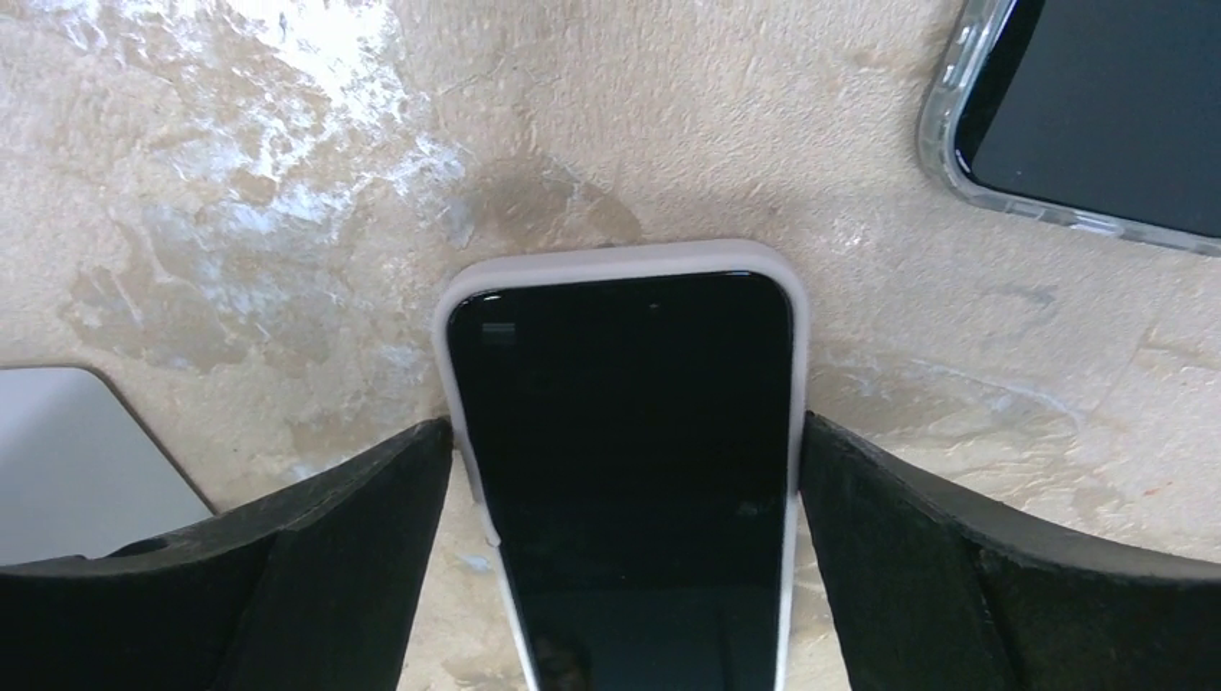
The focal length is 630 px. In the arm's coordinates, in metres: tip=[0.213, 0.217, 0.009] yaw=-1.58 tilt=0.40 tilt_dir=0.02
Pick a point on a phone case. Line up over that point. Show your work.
Phone case: at (976, 49)
Spot straight below the gripper: (614, 464)
Error right in the picture ≈ 0.062 m
Error up in the picture ≈ 0.089 m
Picture right, in the arm's axes = (cos(yaw), sin(yaw)) = (cos(-1.58), sin(-1.58)) = (-0.009, -1.000)
Picture up, in the arm's axes = (-sin(yaw), cos(yaw)) = (1.000, -0.009)
Move = error right × picture right + error up × picture up = 0.062 × (-0.009, -1.000) + 0.089 × (1.000, -0.009) = (0.088, -0.063) m
Target = tip + move = (0.213, 0.217) + (0.088, -0.063) = (0.301, 0.154) m
Distance to move = √(0.088² + (-0.063)²) = 0.108 m
Already lined up (within 0.02 m)? 0.108 ≥ 0.02, so no
